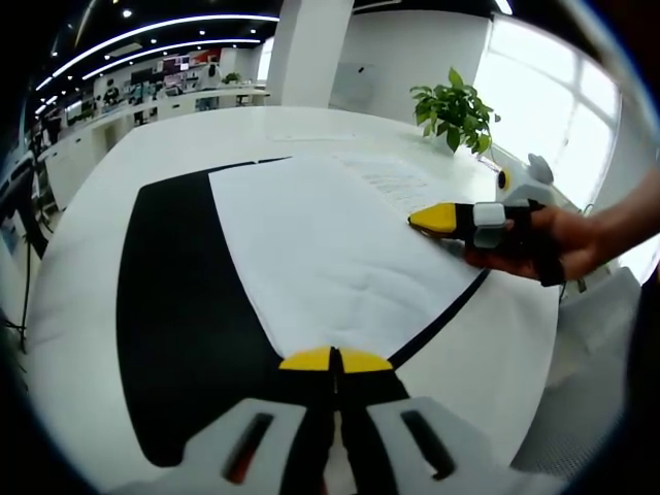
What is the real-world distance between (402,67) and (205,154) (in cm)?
299.6

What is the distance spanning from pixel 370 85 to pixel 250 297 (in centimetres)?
337.6

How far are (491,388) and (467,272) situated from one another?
0.118 m

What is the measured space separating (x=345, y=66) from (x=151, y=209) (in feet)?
12.289

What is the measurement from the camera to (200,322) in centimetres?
11.7

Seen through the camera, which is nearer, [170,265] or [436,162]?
[170,265]

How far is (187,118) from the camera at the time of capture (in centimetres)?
57.0

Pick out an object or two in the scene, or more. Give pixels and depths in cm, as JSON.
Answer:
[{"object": "black cover", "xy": [176, 299], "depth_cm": 12.3}]

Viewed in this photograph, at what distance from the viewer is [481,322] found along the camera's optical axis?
0.522ft

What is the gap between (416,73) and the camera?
193.1 centimetres

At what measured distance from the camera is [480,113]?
0.618 metres

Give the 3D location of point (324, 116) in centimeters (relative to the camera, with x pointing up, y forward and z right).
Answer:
(52.9, 76.1, -3.4)

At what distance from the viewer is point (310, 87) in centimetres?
226.9

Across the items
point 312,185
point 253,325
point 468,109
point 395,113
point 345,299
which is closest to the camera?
point 253,325

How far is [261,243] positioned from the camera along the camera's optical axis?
17.7 centimetres

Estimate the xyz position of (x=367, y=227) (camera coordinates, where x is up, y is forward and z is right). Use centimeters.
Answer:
(2.0, 21.6, 3.5)

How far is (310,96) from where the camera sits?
2382mm

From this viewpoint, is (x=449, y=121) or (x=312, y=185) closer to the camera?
(x=312, y=185)
